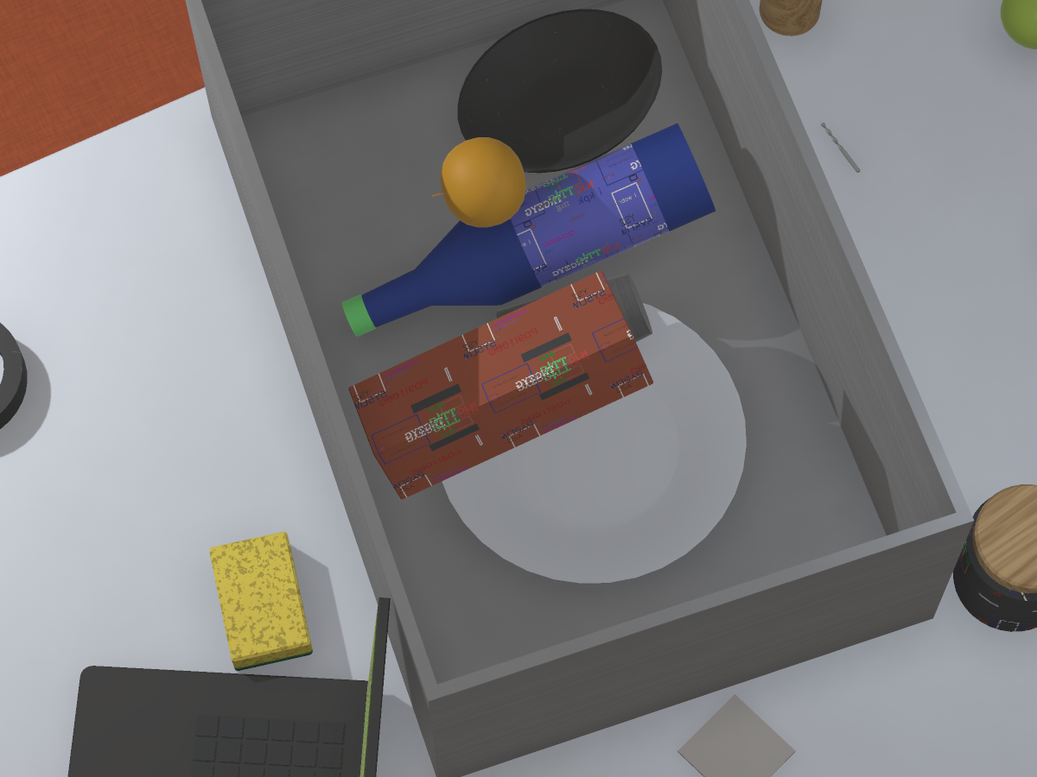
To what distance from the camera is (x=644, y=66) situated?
2275 millimetres

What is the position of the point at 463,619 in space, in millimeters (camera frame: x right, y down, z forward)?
(-42, 177, 2160)

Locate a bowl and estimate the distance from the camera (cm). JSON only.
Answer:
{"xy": [563, 88], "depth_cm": 230.8}

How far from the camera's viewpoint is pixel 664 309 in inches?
88.97

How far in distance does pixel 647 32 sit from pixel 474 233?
228 mm

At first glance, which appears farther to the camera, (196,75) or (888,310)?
(196,75)

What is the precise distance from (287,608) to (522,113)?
463 millimetres

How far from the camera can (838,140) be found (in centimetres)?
232.1

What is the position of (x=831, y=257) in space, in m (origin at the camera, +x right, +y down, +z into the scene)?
(0.232, -0.097, 2.080)

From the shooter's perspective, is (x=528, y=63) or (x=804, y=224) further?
(x=528, y=63)

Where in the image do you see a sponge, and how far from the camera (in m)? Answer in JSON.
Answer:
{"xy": [260, 601], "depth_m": 2.141}

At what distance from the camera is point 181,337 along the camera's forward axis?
2256mm

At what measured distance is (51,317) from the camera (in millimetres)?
2264

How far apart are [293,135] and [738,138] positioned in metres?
0.368

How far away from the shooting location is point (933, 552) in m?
1.996

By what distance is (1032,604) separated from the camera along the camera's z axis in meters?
2.090

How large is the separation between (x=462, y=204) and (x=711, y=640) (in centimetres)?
39.8

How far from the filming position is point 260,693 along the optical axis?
6.985ft

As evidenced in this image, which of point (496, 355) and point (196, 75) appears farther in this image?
point (196, 75)
